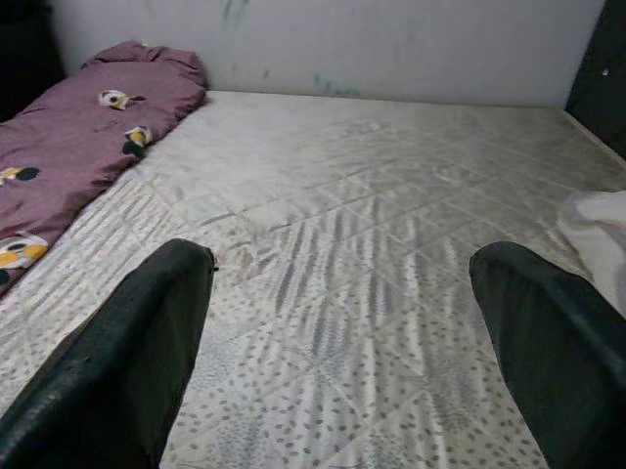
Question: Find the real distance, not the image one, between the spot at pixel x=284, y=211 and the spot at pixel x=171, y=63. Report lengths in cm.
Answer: Roughly 88.3 centimetres.

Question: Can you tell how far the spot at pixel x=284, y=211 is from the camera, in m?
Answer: Maybe 0.809 metres.

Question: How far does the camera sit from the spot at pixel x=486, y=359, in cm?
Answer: The depth is 52.4 centimetres.

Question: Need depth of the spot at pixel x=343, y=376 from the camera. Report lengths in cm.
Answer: It's 50.0 centimetres away.

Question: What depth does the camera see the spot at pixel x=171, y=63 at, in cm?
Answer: I'd estimate 136.1 centimetres.

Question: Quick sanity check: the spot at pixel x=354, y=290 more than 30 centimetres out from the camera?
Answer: yep

